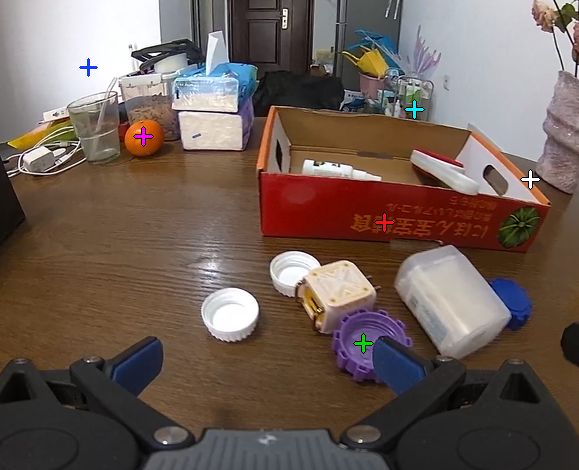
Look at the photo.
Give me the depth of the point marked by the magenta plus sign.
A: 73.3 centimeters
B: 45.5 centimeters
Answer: B: 45.5 centimeters
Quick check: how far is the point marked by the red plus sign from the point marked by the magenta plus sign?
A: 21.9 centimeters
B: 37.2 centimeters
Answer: B: 37.2 centimeters
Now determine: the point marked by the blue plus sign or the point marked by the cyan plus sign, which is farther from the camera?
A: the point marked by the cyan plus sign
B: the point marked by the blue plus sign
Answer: B: the point marked by the blue plus sign
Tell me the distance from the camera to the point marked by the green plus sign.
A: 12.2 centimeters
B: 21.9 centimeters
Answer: B: 21.9 centimeters
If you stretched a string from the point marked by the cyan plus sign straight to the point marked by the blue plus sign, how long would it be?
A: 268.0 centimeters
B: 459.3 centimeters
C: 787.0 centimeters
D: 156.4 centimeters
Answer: A: 268.0 centimeters
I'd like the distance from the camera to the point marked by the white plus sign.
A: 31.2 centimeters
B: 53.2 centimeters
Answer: B: 53.2 centimeters
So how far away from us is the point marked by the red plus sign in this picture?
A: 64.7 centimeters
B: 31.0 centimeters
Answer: B: 31.0 centimeters
